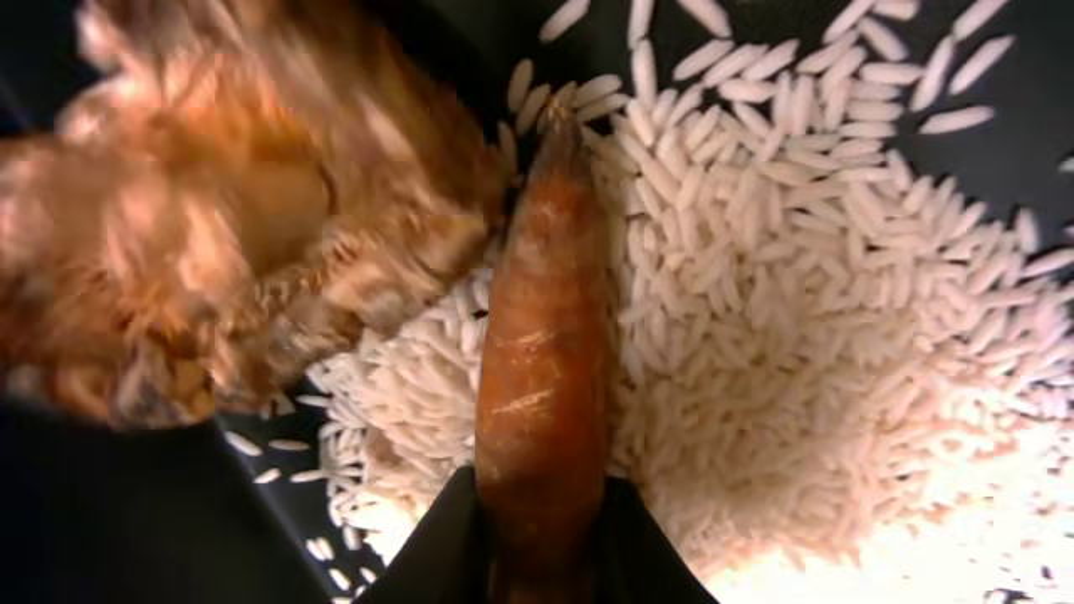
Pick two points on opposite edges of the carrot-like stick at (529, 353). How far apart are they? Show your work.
True span ≈ 1.7 cm
Opposite edges: (484, 353), (608, 355)
Apparent span = √((608 - 484)² + (355 - 353)²) = 124 px
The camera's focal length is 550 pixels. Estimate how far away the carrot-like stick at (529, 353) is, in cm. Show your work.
Depth = focal length · true span / apparent span = 550 · 1.7 / 124 = 7.5 cm
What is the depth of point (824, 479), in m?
0.089
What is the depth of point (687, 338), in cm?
7.9
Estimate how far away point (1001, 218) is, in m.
0.066
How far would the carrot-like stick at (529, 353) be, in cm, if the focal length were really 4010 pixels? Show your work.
Depth = focal length · true span / apparent span = 4010 · 1.7 / 124 = 55.0 cm
